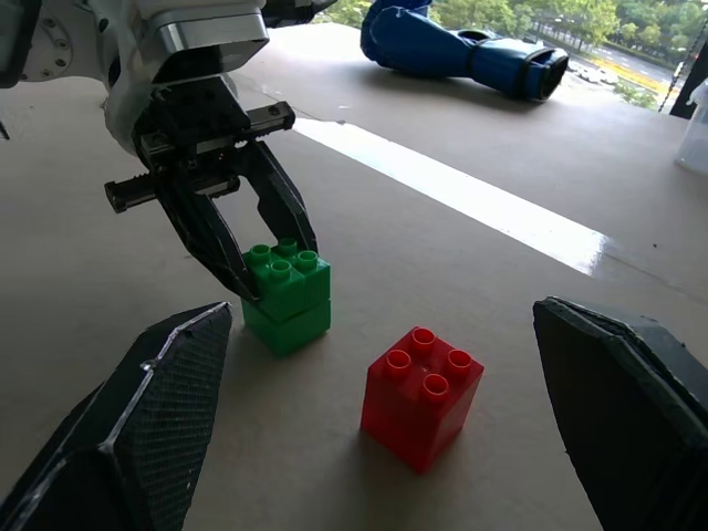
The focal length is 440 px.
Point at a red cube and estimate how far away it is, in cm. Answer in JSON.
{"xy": [422, 386], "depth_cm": 14.7}
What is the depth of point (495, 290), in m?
0.25
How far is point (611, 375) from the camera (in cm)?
7.0
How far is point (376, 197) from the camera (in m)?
0.33
